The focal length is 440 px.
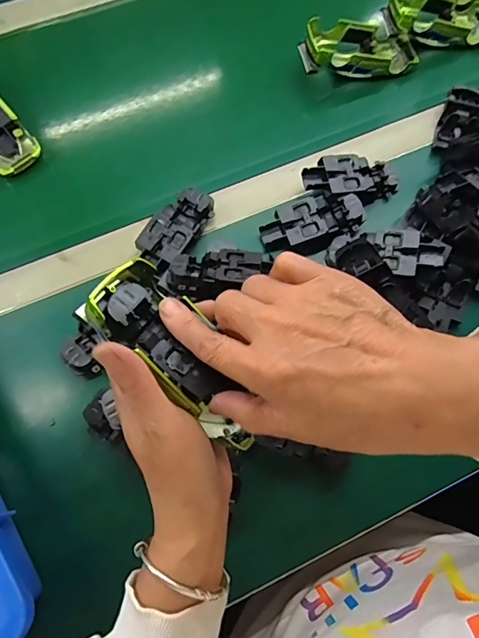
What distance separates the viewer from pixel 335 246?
1.378ft

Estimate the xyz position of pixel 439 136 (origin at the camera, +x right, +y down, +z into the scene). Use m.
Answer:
(0.216, -0.197, 0.478)

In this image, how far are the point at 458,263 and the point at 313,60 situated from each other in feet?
0.879

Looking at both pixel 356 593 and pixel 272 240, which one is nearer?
pixel 356 593

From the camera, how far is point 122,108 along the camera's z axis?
1.619 ft

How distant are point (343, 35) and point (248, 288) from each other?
413mm

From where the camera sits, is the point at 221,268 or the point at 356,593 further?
the point at 221,268

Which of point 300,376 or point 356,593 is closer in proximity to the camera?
point 300,376

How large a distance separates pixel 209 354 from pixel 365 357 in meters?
0.083

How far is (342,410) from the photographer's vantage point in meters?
0.207

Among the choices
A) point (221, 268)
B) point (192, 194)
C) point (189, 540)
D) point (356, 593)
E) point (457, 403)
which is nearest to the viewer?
point (457, 403)

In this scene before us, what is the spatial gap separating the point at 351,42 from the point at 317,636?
58.0 centimetres

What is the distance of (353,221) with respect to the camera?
1.397 feet

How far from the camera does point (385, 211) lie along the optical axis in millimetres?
449

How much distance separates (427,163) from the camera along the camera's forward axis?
1.534 feet

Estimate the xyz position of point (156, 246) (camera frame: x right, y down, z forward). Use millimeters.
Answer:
(-78, -68, 415)

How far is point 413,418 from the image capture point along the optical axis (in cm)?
20.2

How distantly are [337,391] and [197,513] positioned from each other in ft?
0.364

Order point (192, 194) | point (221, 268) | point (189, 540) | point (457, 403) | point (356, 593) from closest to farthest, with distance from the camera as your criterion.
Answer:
point (457, 403)
point (189, 540)
point (356, 593)
point (221, 268)
point (192, 194)

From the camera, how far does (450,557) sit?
281 mm

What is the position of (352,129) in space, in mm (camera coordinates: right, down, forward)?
(145, -244, 568)

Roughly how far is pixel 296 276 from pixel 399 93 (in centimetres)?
41.1

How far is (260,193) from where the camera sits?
46.6 cm
